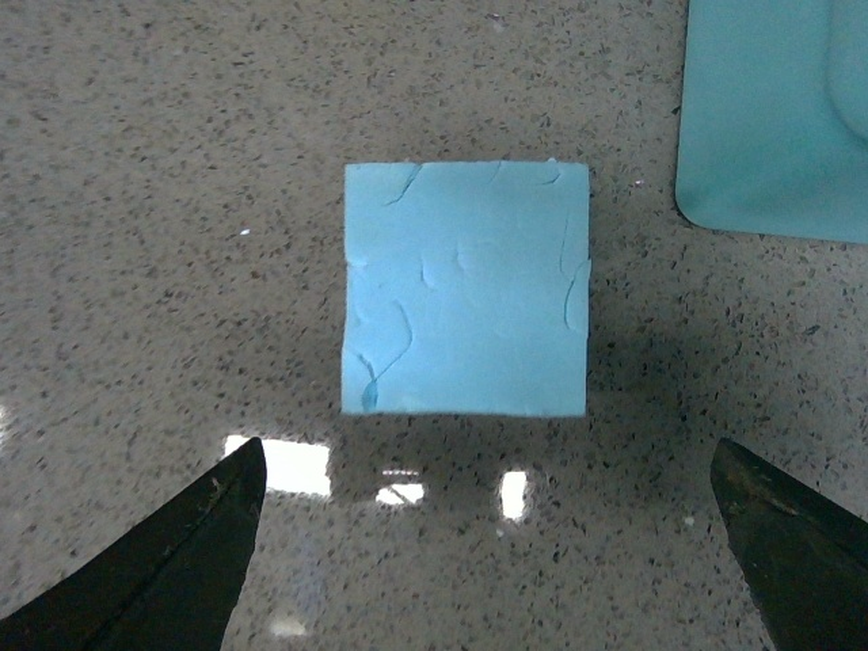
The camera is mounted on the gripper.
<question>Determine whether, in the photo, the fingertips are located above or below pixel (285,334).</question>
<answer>The fingertips appear below pixel (285,334) in the photo.</answer>
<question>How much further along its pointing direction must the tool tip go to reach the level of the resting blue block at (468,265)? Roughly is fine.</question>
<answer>4 cm in the pointing direction.</answer>
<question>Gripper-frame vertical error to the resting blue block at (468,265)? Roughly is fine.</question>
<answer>It's 2 cm up in the gripper's frame.</answer>
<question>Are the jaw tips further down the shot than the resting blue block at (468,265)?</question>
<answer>Yes.</answer>
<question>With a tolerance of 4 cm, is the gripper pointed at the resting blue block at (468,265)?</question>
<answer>Yes</answer>
